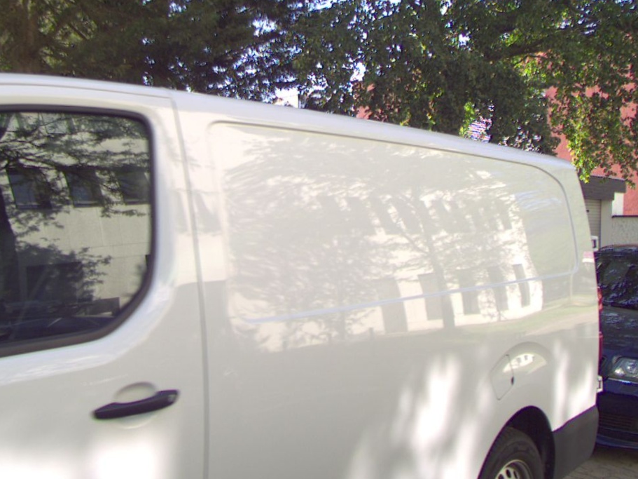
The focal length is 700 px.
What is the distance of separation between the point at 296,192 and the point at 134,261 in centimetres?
51

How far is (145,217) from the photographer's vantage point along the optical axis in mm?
1688

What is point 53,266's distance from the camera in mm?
1548

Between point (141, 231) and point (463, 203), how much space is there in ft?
5.05

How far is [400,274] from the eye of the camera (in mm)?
2460

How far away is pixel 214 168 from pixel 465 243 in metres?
1.41

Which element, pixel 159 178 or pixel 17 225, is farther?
pixel 159 178

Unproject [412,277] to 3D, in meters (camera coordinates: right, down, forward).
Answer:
(0.33, 0.13, 2.54)

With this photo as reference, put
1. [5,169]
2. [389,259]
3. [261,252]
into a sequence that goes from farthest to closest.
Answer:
[389,259], [261,252], [5,169]

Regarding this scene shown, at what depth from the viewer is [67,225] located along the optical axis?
1599 mm

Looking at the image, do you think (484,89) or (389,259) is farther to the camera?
(484,89)

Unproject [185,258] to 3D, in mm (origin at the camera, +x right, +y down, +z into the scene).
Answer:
(-356, 48, 1834)

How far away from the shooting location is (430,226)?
271cm

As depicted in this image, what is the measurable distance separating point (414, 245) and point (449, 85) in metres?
5.41

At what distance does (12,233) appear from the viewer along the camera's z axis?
58.6 inches

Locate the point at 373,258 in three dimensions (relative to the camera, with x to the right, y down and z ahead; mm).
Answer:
(167, 56, 2219)

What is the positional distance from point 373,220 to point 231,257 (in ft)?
2.11

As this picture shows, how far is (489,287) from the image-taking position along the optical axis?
288cm

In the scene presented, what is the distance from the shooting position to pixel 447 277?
2.70 meters

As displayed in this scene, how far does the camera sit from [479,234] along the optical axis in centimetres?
291

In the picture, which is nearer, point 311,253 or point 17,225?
point 17,225

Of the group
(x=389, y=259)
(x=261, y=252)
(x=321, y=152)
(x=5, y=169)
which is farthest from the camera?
(x=389, y=259)

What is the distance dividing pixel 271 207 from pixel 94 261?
0.48 meters
